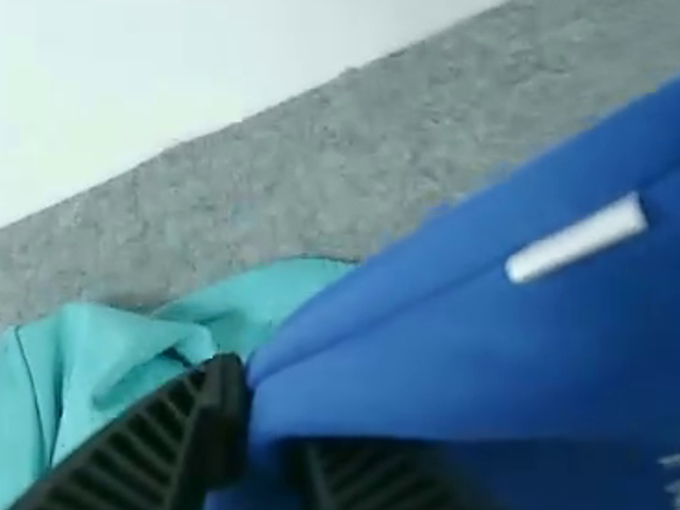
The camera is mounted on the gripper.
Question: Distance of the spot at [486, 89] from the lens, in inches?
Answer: Approx. 16.7 inches

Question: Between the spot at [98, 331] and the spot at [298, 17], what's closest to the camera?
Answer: The spot at [98, 331]

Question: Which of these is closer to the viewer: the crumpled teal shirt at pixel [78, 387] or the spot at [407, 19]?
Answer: The crumpled teal shirt at pixel [78, 387]

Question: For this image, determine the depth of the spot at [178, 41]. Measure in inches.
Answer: Approx. 16.3 inches

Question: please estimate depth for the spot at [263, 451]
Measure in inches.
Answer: Approx. 4.8 inches

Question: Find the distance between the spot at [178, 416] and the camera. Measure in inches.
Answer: Approx. 4.6 inches

